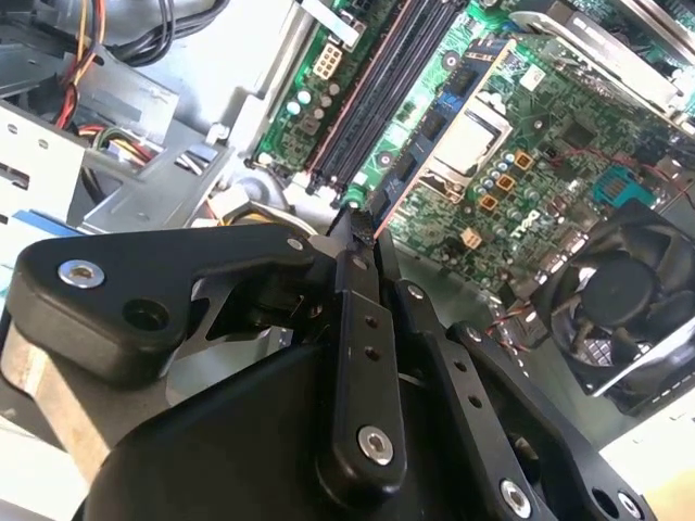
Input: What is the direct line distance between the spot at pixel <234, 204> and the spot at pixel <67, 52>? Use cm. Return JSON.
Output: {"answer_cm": 12.4}
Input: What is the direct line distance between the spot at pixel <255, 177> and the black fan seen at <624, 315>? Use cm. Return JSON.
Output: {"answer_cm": 25.6}
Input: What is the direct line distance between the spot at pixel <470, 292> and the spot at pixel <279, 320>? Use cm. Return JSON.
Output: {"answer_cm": 28.5}
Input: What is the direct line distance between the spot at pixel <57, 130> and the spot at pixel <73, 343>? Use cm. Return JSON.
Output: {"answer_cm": 12.2}
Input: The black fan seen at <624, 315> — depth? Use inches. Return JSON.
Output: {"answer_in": 9.3}
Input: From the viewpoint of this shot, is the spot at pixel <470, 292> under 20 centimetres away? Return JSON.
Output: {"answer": false}
